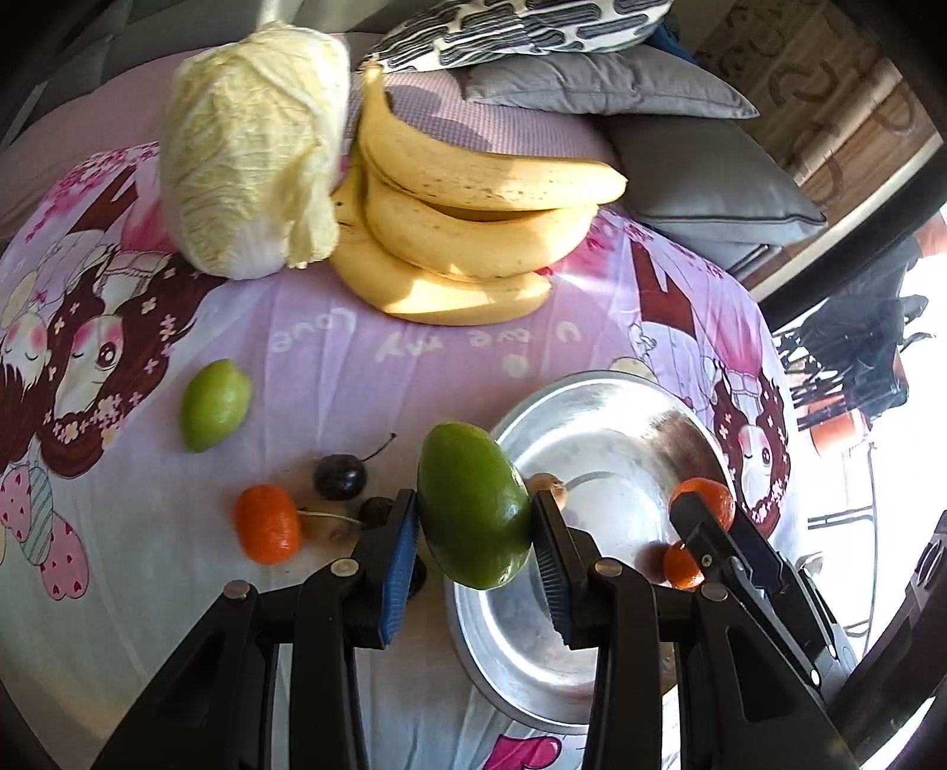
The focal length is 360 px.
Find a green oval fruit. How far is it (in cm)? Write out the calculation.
Pixel: (473, 504)
Edges: (418, 506), (530, 506)
Span in pixels = 530 - 418 = 112 px
Physical span ≈ 3.5 cm
Depth = focal length × physical span / span in pixels = 360 × 3.5 / 112 = 11.2 cm
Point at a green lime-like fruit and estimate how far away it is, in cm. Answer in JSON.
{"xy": [213, 404], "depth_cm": 15.5}
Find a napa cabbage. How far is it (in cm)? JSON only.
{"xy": [255, 154], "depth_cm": 10.5}
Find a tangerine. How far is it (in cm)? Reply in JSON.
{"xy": [266, 523], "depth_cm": 14.4}
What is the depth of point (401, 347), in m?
0.226
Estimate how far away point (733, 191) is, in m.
0.312
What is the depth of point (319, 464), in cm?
17.7
